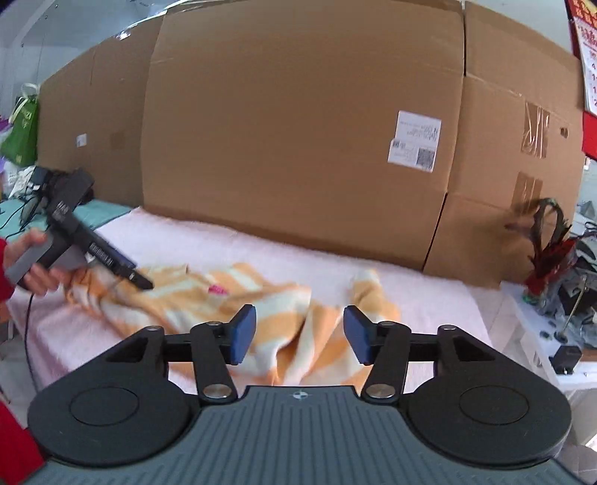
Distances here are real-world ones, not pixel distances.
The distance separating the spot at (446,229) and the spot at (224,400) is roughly 0.48 metres.
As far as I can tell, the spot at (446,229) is 0.45 metres from the camera.
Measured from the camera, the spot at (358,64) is 0.39 metres away.
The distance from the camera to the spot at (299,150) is 0.47 metres.
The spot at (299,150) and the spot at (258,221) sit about 0.17 metres from each other.
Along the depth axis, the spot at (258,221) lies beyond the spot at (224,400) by 0.50 metres.
